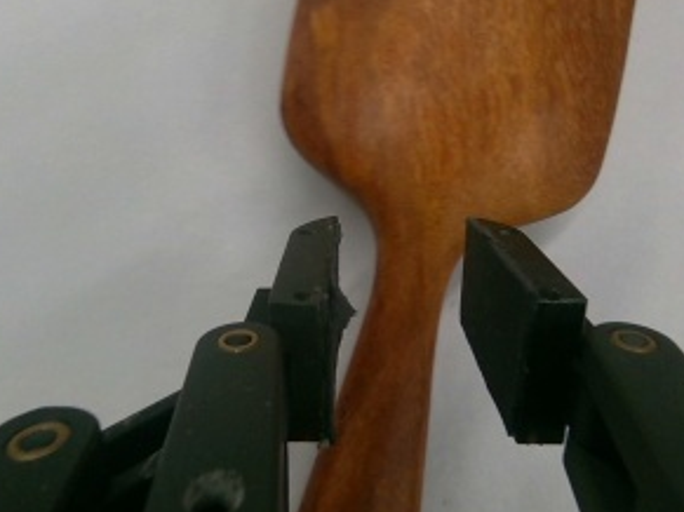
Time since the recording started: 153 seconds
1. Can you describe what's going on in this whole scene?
Two dark gripper fingers are open on either side of the narrow neck of a smooth brown wooden utensil, which looks like a spatula or paddle. The utensil lies on a plain, pale surface, with its broad end toward the top of the view.
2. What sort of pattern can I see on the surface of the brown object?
It has a streaky wood grain with lighter and darker brown tones.
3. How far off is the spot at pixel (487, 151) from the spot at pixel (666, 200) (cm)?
About 8.6 cm.
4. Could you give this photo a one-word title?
Gripper
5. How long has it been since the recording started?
It has been 153 seconds since the recording started.
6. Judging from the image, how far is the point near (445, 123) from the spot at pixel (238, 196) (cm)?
6.9 cm
